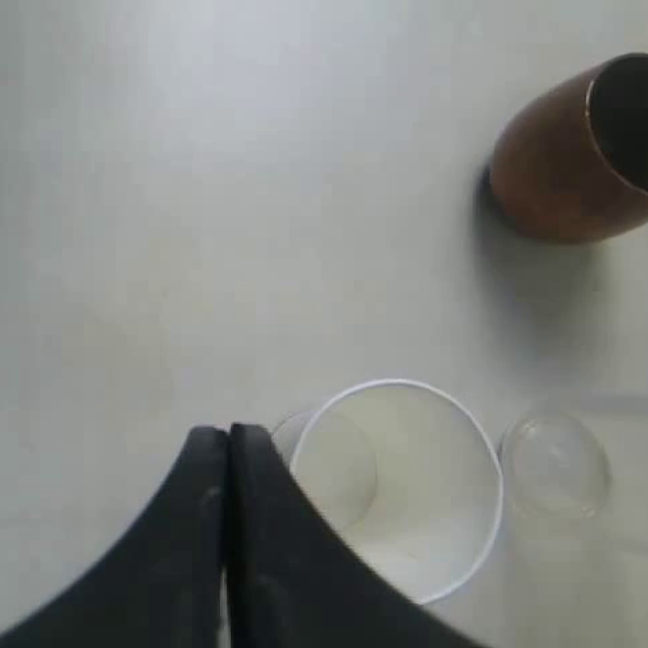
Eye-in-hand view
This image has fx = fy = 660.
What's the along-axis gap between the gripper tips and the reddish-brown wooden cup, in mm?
Around 179 mm to go.
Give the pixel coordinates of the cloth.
No cloth in view, so I can't say.
